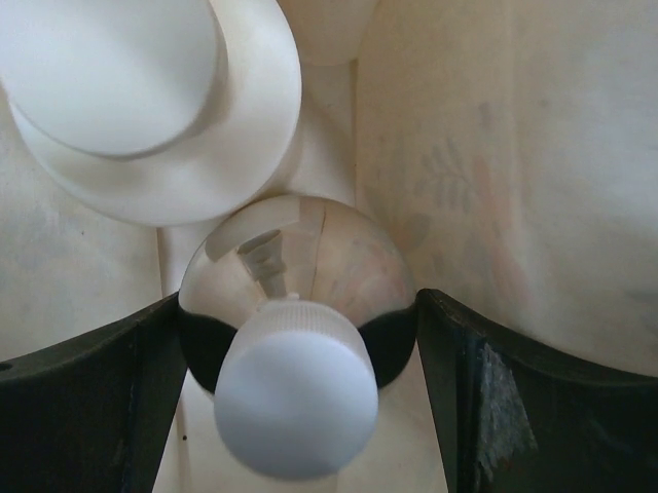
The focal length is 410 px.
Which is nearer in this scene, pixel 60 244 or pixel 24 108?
pixel 24 108

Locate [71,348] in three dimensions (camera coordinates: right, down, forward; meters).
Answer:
(-0.055, 0.021, 0.085)

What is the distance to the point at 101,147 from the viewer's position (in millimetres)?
75

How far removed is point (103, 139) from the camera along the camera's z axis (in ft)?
0.243

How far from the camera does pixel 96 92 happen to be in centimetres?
7.2

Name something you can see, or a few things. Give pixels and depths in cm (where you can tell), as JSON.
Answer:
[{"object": "tiny clear bottle", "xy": [298, 262]}, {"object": "white-capped bottle", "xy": [133, 92], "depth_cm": 7.3}]

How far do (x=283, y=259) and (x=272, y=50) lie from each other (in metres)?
0.050

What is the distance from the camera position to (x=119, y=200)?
93mm

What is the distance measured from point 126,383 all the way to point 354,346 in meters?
0.055

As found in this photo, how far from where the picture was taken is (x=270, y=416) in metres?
0.072

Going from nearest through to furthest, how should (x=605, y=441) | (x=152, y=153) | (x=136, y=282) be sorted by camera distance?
(x=605, y=441) < (x=152, y=153) < (x=136, y=282)

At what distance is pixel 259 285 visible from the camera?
0.340 ft

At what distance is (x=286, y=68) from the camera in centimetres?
9.1

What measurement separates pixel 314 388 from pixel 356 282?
4.1cm

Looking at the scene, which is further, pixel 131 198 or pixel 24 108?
pixel 131 198

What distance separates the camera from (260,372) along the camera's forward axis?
71 mm

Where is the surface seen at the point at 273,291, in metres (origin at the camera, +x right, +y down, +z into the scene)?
(-0.014, 0.010, 0.102)

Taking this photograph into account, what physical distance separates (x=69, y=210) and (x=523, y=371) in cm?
17.1
